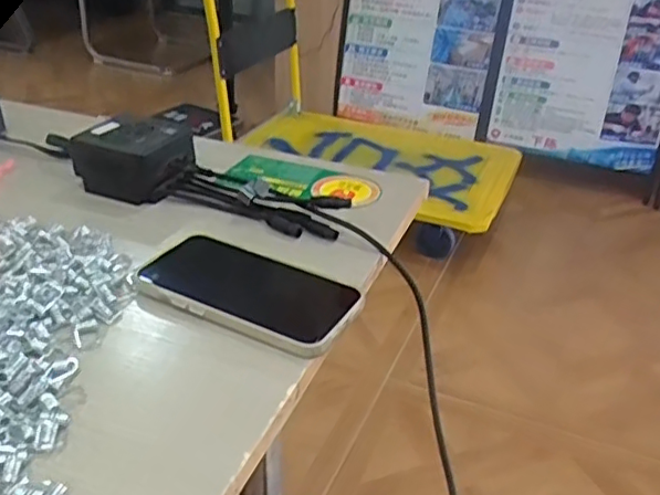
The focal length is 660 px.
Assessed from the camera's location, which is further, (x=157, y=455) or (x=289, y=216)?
(x=289, y=216)

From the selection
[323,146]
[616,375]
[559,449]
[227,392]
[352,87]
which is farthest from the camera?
[352,87]

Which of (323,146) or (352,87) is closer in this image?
(323,146)

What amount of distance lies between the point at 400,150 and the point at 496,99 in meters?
0.501

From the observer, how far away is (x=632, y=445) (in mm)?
1249

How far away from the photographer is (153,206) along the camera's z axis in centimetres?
56.1

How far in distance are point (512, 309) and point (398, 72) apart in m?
1.103

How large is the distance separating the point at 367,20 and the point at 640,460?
5.636ft

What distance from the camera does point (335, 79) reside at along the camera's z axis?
2.602 meters

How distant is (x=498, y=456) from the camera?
119.2cm

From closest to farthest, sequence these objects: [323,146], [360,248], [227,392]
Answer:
[227,392] → [360,248] → [323,146]

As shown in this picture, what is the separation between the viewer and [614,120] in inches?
83.49

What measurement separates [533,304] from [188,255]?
4.482 feet

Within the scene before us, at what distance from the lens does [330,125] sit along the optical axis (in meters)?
2.115

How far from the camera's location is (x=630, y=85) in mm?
2087

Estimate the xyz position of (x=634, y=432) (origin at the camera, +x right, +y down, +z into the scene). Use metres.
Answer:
(0.593, 0.361, 1.278)

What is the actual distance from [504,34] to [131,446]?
2.220m

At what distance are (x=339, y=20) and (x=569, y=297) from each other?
1.423 m

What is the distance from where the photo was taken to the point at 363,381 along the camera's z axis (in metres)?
1.480

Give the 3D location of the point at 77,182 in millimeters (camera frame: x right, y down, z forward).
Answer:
(-221, -57, 590)

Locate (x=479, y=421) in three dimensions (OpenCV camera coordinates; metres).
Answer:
(0.285, 0.333, 1.261)

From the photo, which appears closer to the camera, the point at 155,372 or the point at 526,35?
the point at 155,372

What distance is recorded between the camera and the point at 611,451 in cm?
123.5
